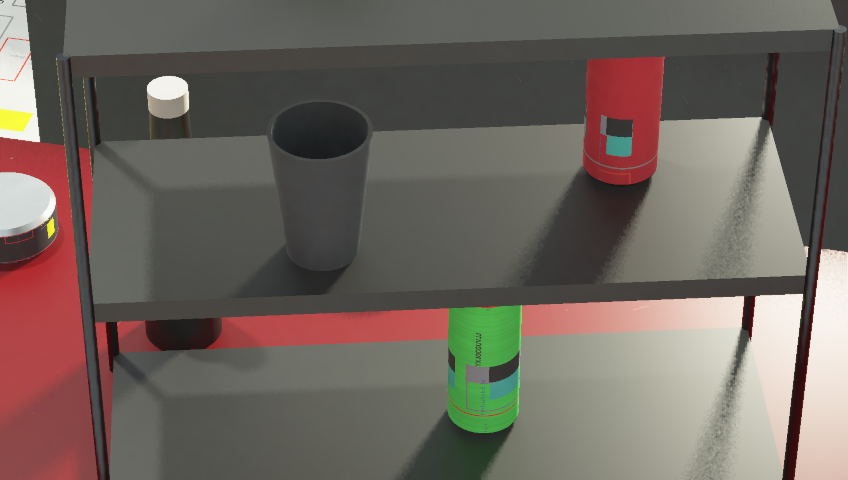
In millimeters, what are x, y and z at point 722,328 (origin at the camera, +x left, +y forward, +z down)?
(-232, 2134, 69)

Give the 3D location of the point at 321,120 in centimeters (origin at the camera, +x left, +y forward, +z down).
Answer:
(6.9, 185.9, -8.1)

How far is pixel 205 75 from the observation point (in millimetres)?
2522

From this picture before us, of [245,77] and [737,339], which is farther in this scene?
[245,77]

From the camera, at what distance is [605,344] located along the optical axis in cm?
211.9

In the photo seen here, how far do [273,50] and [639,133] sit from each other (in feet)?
1.024

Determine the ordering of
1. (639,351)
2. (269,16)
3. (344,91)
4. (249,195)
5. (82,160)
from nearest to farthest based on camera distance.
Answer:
(269,16) → (249,195) → (639,351) → (82,160) → (344,91)

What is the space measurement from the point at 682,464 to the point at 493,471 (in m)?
0.139

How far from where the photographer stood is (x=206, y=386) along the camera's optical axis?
2.079 m

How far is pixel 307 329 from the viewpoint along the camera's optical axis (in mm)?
2157

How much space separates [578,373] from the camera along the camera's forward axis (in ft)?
6.863

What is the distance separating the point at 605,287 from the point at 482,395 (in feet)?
0.611

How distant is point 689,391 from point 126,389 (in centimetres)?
42.6

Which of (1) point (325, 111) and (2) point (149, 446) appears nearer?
(1) point (325, 111)

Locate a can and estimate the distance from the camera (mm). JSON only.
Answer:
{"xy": [484, 367], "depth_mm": 1992}

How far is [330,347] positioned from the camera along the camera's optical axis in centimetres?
211.5

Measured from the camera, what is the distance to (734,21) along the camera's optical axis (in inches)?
68.83

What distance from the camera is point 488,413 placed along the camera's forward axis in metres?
2.020
